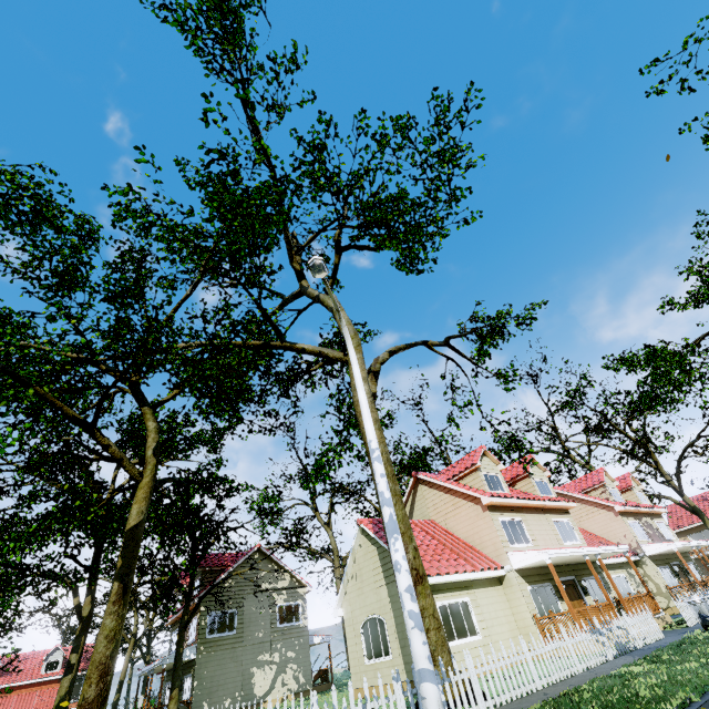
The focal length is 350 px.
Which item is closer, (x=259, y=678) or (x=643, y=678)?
(x=643, y=678)

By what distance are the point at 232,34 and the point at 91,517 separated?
25.2 metres

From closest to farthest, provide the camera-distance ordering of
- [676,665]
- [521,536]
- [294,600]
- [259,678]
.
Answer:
[676,665], [521,536], [259,678], [294,600]

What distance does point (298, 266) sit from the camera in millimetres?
21547

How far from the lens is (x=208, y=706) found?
70.1 feet

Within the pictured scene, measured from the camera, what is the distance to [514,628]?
1541 centimetres

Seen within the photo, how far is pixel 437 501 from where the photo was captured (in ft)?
68.4

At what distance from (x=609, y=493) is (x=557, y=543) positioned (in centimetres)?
1124

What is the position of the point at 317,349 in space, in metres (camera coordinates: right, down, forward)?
(-1.83, -0.25, 17.47)

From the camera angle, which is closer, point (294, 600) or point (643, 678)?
point (643, 678)

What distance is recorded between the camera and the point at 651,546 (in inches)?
942

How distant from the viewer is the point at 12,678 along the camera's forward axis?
41.2m

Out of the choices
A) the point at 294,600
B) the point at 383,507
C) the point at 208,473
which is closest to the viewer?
the point at 383,507

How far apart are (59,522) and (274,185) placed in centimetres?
1591

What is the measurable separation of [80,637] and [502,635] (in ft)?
77.7

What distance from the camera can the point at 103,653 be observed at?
33.6ft

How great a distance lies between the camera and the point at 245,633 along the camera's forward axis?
24.6 m

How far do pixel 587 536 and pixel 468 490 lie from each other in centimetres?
1384

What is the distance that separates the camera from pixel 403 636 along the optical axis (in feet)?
47.0

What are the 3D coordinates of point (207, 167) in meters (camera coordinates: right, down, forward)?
(-5.71, -7.26, 13.80)

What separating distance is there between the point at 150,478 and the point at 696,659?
17171 mm

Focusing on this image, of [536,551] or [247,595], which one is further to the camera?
[247,595]

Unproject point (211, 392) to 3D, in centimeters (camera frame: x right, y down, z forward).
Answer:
(-789, 210, 1950)
